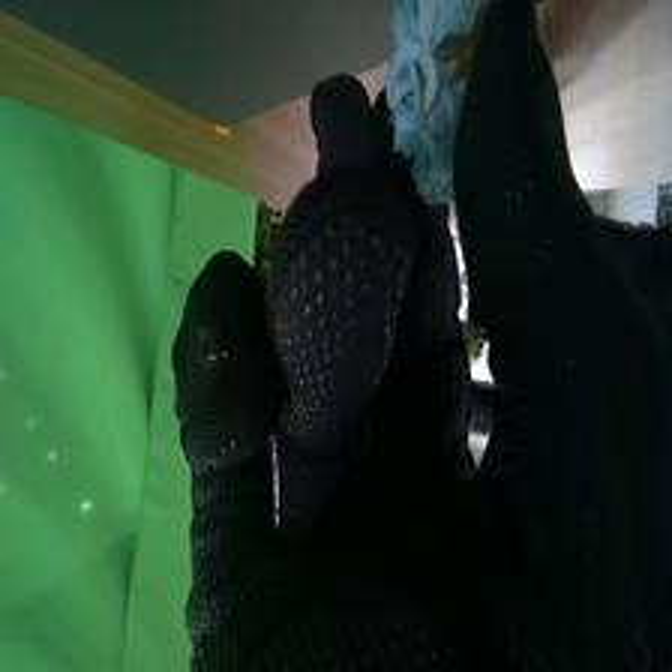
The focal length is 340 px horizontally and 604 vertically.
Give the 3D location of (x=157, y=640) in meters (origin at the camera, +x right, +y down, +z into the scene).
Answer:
(-0.531, 0.504, 0.980)

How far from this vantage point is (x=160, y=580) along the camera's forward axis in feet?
3.22

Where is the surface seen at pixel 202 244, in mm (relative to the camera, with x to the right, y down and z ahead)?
(-375, -137, 926)

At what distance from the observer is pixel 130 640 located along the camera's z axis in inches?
38.85

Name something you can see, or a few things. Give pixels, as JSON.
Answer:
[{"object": "light blue flower", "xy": [427, 94]}]

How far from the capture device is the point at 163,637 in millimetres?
978

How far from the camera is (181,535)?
38.26 inches

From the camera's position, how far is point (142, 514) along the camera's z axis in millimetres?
994

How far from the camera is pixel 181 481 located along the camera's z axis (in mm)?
966

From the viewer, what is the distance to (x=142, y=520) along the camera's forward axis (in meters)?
0.99

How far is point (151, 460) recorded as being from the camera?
0.98 metres
